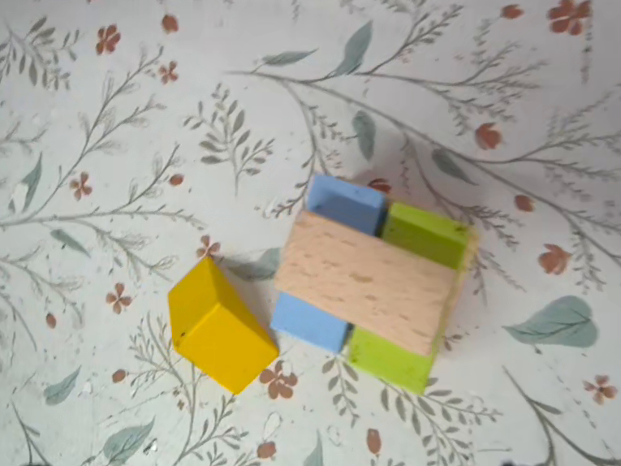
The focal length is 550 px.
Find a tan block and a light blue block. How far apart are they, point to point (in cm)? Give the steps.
Tan block: at (344, 271), depth ~ 19.3 cm
Light blue block: at (301, 318), depth ~ 21.0 cm
Gap in the image plane ~ 2.4 cm
Depth gap = 21.0 - 19.3 = 1.7 cm
Distance = sqrt(gap in the image plane**2 + depth gap**2) = sqrt(2.4**2 + 1.7**2) = 2.9 cm
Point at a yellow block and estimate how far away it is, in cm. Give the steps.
Position in the image: (220, 335)
Opposite edges: (178, 283), (252, 381)
Span in the image = sqrt((252 - 178)**2 + (381 - 283)**2) = 123 px
True span ~ 5.5 cm
Depth = focal length * true span / span in the image = 550 * 5.5 / 123 = 24.6 cm
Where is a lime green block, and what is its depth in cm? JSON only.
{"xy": [425, 234], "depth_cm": 20.0}
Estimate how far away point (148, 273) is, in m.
0.280
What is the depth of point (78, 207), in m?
0.298
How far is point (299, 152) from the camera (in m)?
0.267
